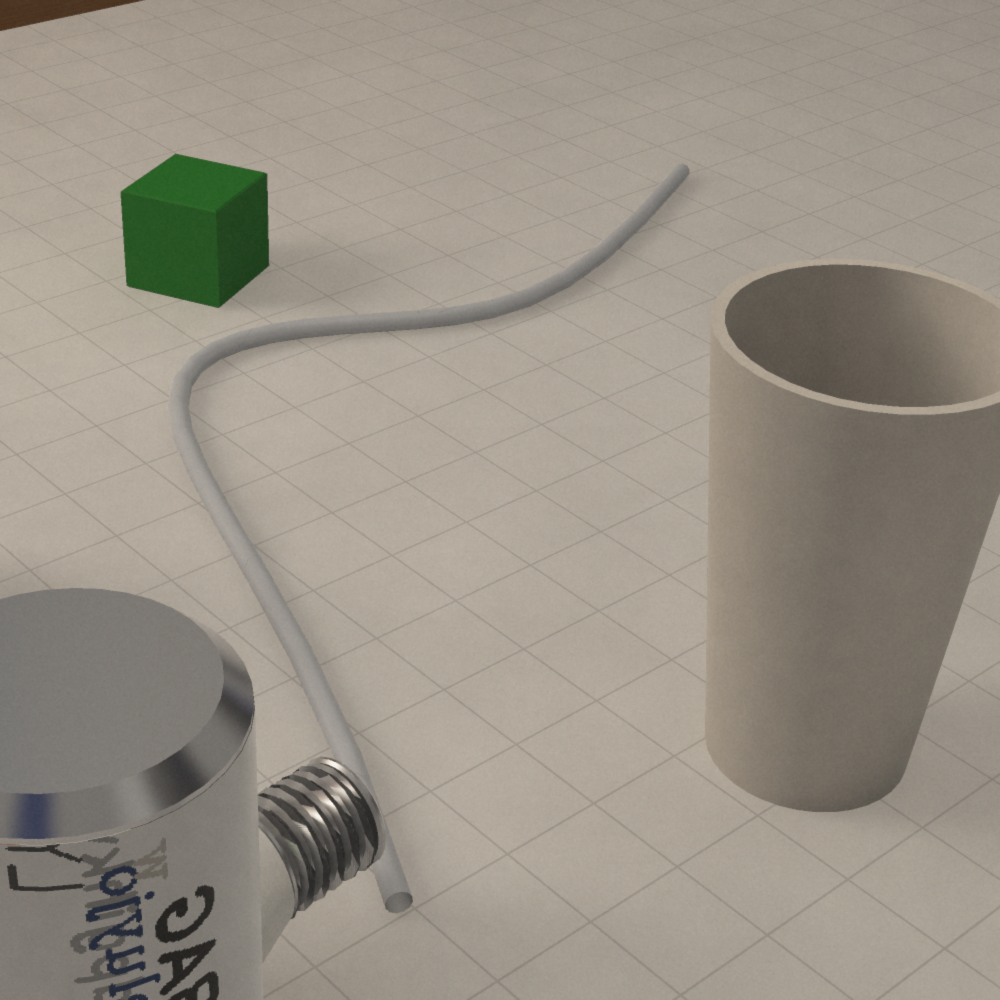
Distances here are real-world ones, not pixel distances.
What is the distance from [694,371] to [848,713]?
21.6 centimetres

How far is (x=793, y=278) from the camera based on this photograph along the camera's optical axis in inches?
17.06

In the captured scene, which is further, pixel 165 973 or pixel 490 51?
pixel 490 51

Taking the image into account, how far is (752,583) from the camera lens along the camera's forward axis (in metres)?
0.419

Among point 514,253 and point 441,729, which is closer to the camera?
point 441,729

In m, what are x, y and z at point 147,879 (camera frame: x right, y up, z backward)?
(-0.046, -0.050, -0.253)

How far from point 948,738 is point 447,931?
140 millimetres

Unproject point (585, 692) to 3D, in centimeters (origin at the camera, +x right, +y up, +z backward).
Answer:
(2.1, -4.8, -48.3)

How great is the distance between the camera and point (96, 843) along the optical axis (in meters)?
0.246

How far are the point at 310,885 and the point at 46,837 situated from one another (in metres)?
0.149

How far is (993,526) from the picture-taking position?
21.87 inches

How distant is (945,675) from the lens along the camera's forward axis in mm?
495

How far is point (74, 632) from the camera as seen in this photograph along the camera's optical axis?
0.274 m

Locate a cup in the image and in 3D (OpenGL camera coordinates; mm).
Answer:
(841, 517), at (70, -4, -396)

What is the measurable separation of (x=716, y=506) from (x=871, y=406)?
5.3 cm

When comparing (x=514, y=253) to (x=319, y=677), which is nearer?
(x=319, y=677)

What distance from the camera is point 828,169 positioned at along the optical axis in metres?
0.771

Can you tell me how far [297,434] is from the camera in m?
0.581
